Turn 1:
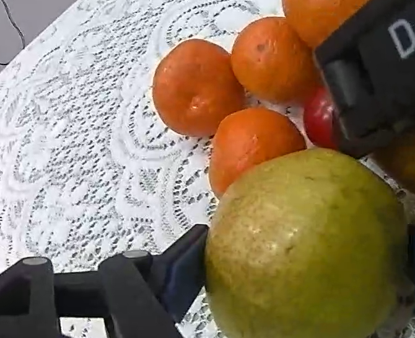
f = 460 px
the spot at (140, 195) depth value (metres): 0.245
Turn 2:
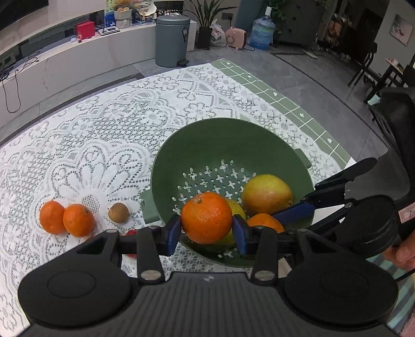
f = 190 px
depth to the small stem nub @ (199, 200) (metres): 0.150
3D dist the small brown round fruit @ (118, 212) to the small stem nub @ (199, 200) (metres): 0.135
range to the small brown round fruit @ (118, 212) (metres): 0.225
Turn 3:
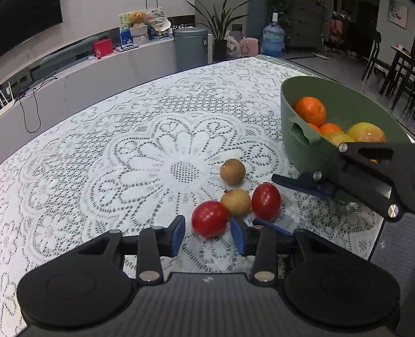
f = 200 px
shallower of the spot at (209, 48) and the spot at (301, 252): spot at (301, 252)
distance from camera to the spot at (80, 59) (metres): 1.114
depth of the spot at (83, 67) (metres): 0.979
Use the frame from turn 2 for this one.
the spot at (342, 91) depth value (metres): 1.776
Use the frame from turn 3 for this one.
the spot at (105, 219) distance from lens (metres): 0.175
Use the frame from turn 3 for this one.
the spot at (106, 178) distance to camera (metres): 0.212
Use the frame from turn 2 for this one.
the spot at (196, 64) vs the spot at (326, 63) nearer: spot at (196, 64)
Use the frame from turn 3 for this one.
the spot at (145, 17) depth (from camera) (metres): 1.167
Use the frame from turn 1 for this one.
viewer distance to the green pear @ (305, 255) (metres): 0.117
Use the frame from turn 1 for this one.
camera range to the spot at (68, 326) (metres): 0.225
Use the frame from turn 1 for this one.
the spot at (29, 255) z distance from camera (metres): 0.272
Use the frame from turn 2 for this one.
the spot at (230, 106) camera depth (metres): 0.410
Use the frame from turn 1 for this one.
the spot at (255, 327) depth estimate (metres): 0.125
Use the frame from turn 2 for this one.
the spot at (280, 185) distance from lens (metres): 0.236
